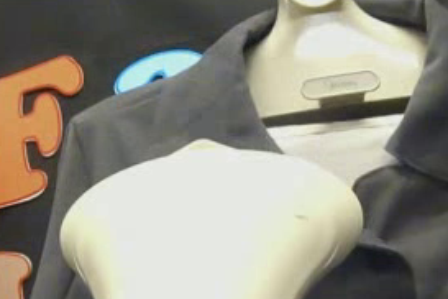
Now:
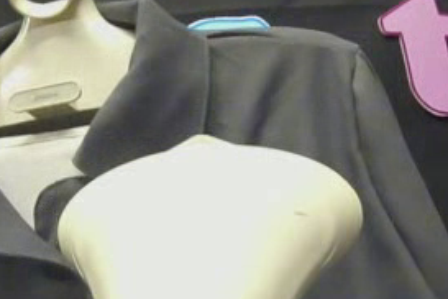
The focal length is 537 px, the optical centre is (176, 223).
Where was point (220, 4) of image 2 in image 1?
hidden
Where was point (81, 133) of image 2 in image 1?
[384, 123]
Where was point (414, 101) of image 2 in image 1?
out of view
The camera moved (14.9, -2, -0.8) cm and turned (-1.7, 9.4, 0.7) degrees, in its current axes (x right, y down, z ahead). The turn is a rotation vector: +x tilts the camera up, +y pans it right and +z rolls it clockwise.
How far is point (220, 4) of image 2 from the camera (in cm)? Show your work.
In image 1: hidden, so can't triangulate
Estimated depth: about 100.8 cm
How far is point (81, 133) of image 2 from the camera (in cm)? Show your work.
In image 1: (384, 123)
Lens distortion: too large to triangulate
Estimated depth: about 35.1 cm
